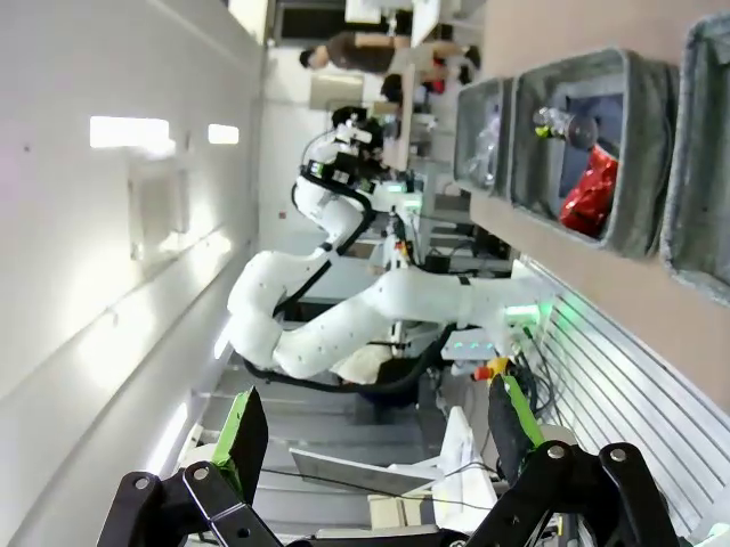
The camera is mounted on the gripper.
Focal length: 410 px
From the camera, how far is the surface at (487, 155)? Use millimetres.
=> About 901mm.
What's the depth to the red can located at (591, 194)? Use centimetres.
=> Close to 44.1cm.
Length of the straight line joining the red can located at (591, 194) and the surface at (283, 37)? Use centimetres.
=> My estimate is 616.0cm.
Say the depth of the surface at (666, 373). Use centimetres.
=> Roughly 49.2cm.
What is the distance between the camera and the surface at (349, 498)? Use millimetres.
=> Its depth is about 3635mm.
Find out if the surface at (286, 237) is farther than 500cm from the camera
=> Yes
